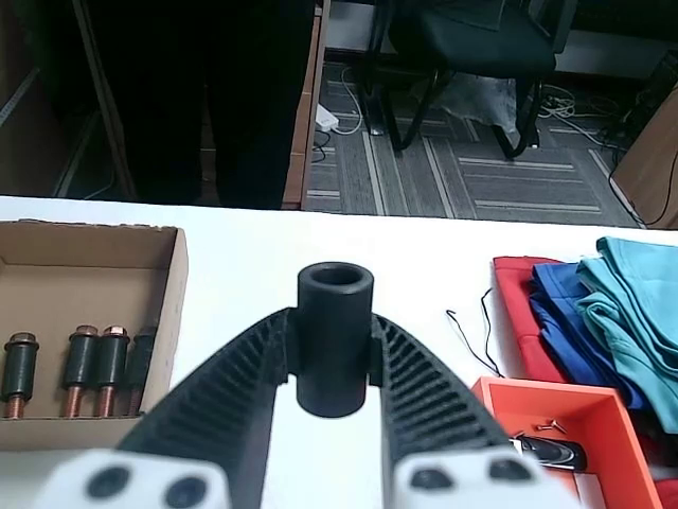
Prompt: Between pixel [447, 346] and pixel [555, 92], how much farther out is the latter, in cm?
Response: Around 161.9 centimeters, I think.

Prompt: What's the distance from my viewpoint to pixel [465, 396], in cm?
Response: Approximately 10.0 centimeters.

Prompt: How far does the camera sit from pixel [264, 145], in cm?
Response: 92.0 centimeters from the camera.

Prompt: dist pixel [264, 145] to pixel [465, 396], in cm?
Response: Around 87.5 centimeters.

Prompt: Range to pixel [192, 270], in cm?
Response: Roughly 41.1 centimeters from the viewpoint.

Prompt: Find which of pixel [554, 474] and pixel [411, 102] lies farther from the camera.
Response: I'd go with pixel [411, 102].

